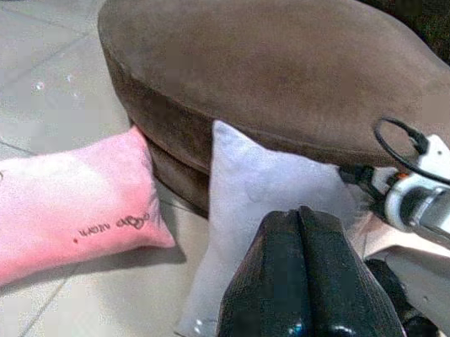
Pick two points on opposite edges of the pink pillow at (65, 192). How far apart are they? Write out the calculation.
Physical size ≈ 21.1 cm
Edge pixels: (56, 153), (81, 261)
Size in pixels = √((81 − 56)² + (261 − 153)²) = 111 px
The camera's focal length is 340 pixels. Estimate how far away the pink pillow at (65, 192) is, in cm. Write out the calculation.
Distance from the camera = focal length × physical size / size in pixels = 340 × 21.1 / 111 = 64.6 cm
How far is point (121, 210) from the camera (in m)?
0.604
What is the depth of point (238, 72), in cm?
49.6
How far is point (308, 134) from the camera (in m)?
0.479
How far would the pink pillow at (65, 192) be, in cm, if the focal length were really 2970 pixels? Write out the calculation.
Distance from the camera = focal length × physical size / size in pixels = 2970 × 21.1 / 111 = 564.6 cm
